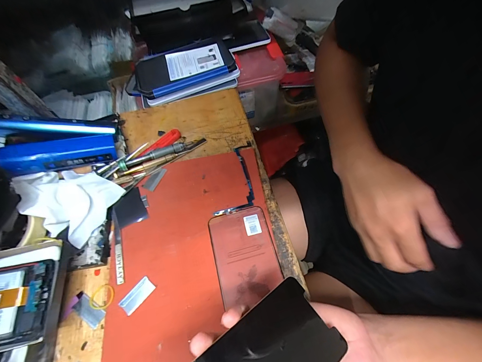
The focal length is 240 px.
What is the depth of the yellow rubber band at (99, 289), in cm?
28.0
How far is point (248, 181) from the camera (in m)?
0.337
